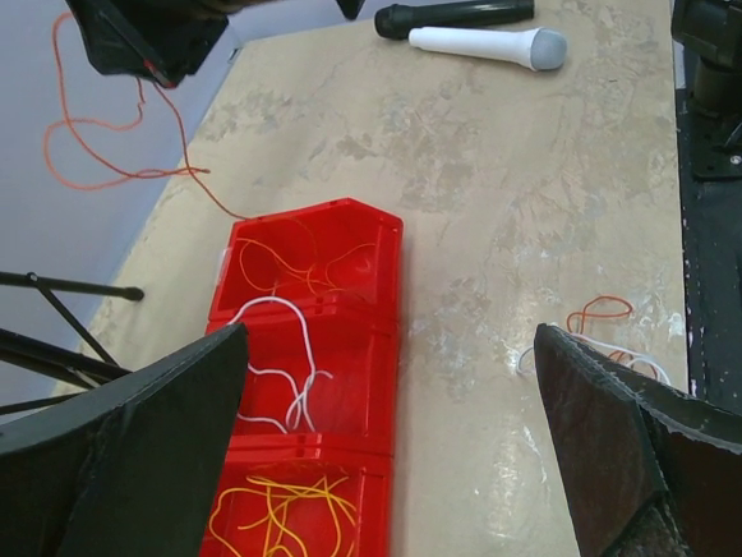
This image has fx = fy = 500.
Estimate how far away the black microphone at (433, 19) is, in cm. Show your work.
Actual size ≈ 23.1 cm
Opposite edges: (374, 23), (533, 13)
Size in pixels = √((533 − 374)² + (23 − 13)²) = 159 px
Distance = focal length × actual size / size in pixels = 500 × 23.1 / 159 = 72.6 cm
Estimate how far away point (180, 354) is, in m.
0.12
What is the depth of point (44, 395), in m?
0.62
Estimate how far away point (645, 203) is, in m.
0.48
